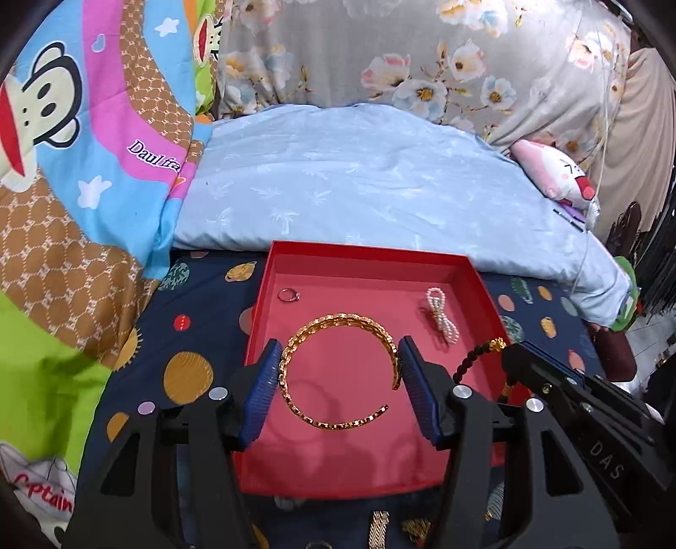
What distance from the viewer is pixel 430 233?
1.177 ft

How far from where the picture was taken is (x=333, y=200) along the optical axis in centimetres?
38.9

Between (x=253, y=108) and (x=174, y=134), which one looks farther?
(x=253, y=108)

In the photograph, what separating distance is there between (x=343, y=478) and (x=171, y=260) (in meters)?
0.34

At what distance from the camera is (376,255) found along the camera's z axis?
30.0 centimetres

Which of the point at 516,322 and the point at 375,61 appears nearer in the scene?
the point at 516,322

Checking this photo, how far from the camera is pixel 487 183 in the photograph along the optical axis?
2.015ft

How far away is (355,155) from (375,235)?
31.5cm

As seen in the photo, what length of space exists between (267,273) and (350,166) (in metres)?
0.34

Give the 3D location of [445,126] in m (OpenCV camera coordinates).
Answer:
(0.451, -0.623, 0.904)

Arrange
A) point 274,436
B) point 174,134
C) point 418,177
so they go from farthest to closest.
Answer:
1. point 418,177
2. point 174,134
3. point 274,436

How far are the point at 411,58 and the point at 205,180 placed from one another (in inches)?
34.36

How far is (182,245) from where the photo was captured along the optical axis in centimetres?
30.2

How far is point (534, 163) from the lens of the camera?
751 millimetres

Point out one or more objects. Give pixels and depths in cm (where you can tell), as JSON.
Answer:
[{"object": "red tray", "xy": [373, 366], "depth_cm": 23.9}, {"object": "gold bracelet", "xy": [338, 323]}, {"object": "small ring", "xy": [288, 295]}]

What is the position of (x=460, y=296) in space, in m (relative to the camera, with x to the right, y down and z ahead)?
(0.158, 0.029, 0.310)

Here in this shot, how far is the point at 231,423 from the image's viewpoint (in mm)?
67

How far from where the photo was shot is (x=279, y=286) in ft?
0.97
